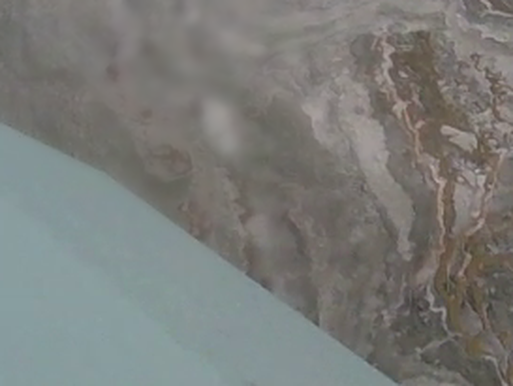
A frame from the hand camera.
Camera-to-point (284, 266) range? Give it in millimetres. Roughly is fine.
262 mm.
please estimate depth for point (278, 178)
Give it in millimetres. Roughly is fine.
287 mm.
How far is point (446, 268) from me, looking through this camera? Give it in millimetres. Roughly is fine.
248 mm.
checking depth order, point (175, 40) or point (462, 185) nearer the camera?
Point (462, 185).
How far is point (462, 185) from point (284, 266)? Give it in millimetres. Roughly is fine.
72 mm.
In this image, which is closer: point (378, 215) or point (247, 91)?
Point (378, 215).
